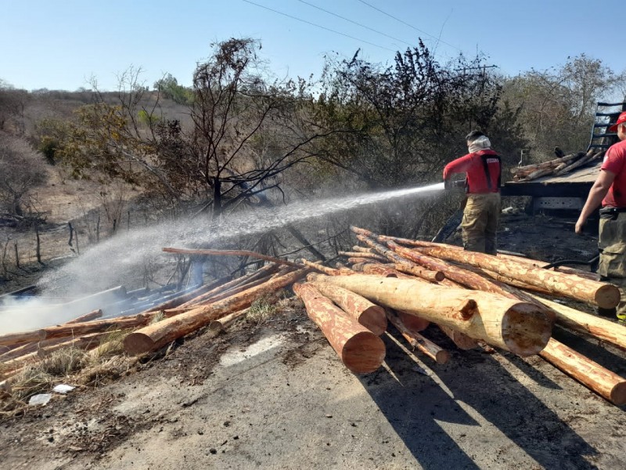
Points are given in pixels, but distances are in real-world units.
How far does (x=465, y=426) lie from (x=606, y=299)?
1575mm

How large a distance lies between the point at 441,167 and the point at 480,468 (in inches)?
339

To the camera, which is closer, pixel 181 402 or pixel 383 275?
pixel 181 402

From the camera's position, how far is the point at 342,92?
9969 mm

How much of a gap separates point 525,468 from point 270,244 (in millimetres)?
7570

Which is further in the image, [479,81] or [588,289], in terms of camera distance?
[479,81]

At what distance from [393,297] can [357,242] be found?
6591mm

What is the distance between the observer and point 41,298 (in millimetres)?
8789

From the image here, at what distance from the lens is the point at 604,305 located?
3332 mm

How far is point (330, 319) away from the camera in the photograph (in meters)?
3.71

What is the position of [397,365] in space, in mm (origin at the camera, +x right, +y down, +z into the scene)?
(811, 1244, 3900)

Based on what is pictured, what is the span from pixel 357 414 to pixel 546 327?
153 cm

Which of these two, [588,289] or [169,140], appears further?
[169,140]

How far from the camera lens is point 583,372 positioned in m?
3.21

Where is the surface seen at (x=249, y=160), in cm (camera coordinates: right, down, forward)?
(-178, -206, 1138)

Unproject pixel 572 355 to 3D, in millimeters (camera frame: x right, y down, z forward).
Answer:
(2156, 998, 3395)

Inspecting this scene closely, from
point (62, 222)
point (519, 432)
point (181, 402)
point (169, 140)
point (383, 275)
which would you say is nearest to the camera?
point (519, 432)

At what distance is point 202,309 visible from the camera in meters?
5.23

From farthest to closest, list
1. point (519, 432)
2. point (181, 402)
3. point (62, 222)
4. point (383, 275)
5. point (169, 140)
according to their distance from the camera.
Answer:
point (62, 222) > point (169, 140) > point (383, 275) > point (181, 402) > point (519, 432)

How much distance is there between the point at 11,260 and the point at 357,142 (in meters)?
11.1

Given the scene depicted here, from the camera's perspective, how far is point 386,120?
9.91 metres

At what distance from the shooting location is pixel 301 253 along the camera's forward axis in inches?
424

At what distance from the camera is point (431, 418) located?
313 cm
